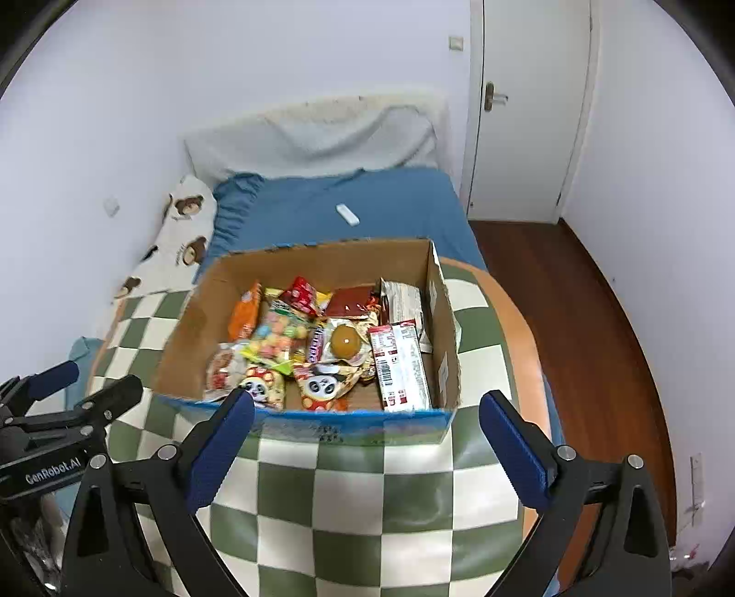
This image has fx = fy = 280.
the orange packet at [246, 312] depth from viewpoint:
380 mm
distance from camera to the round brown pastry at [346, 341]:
318 mm
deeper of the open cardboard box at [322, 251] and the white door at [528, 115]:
the white door
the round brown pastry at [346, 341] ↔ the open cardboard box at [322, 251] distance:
141 mm
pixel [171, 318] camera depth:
437 mm
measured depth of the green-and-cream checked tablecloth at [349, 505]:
249 mm
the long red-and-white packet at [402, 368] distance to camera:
309 mm
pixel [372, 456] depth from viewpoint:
279 mm
